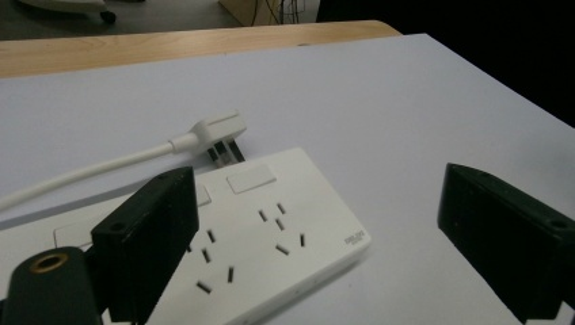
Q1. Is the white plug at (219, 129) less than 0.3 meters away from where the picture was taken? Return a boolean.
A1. True

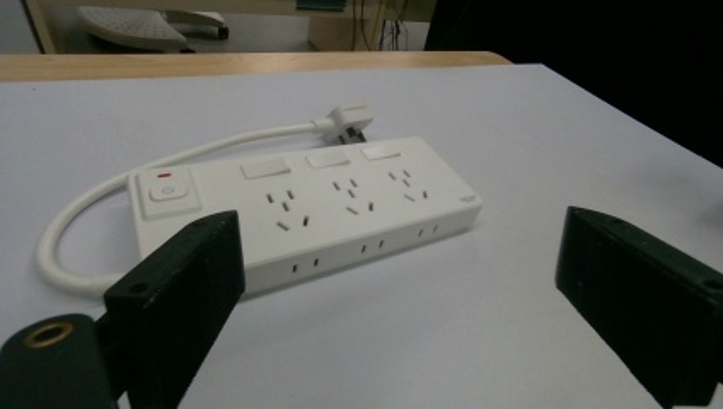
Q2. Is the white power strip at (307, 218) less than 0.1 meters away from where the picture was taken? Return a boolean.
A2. False

